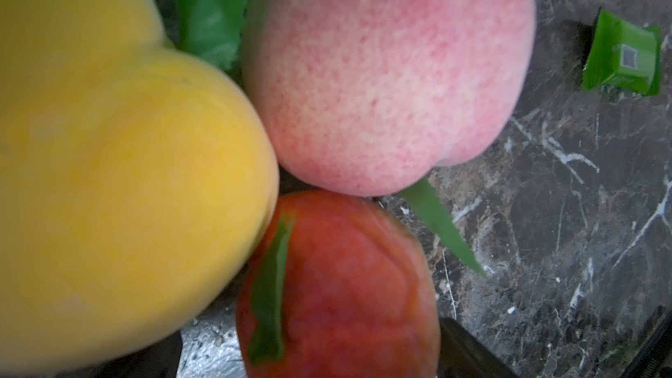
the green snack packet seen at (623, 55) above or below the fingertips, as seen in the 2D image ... above
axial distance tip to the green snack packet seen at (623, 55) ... 15.3 centimeters
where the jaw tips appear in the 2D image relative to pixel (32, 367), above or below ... above
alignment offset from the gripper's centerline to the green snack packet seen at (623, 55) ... right by 23.3 centimeters / up by 7.1 centimeters
